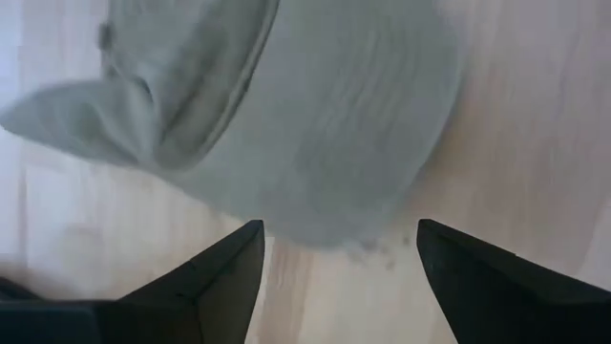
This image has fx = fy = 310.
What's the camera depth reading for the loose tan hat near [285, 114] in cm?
around 16.2 centimetres
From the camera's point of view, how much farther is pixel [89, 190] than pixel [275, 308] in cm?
around 5.0 centimetres
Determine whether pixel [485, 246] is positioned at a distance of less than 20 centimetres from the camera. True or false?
true
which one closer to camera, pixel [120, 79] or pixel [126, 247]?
pixel [120, 79]
